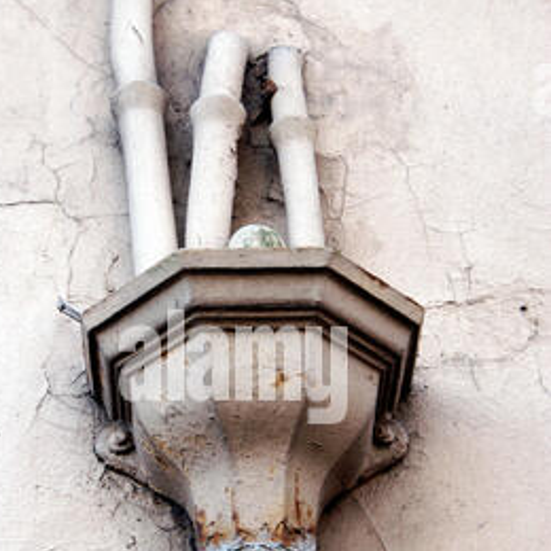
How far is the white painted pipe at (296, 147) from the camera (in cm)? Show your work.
Endpoints: (283, 46), (305, 249)
Physical size ≈ 28.4 cm
Size in the image = √((305 − 283)² + (249 − 46)²) = 204 px
Focal length ≈ 1700 px
Depth = focal length × physical size ÷ size in the image = 1700 × 28.4 ÷ 204 = 236.7 cm
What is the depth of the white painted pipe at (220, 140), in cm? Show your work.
Endpoints: (222, 31), (211, 249)
Physical size ≈ 29.9 cm
Size in the image = √((222 − 211)² + (249 − 31)²) = 218 px
Depth = focal length × physical size ÷ size in the image = 1700 × 29.9 ÷ 218 = 233.2 cm
